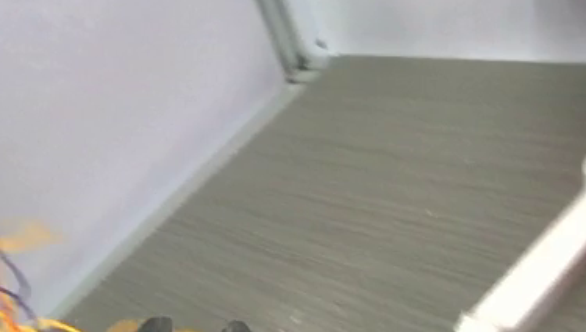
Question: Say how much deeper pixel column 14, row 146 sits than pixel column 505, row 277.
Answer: By about 0.218 m.

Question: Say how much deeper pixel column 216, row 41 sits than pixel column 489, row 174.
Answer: By about 0.274 m.

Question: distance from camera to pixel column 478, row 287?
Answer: 0.508 m or so.

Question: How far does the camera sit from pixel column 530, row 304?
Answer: 0.455 m, roughly.

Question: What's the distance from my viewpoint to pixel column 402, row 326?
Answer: It's roughly 0.502 m from the lens.

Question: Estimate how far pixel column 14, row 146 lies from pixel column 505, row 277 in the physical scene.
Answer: Just about 0.502 m.

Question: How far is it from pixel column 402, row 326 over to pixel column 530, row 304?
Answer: About 0.092 m apart.

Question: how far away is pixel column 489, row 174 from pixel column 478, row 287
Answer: Approximately 0.131 m.

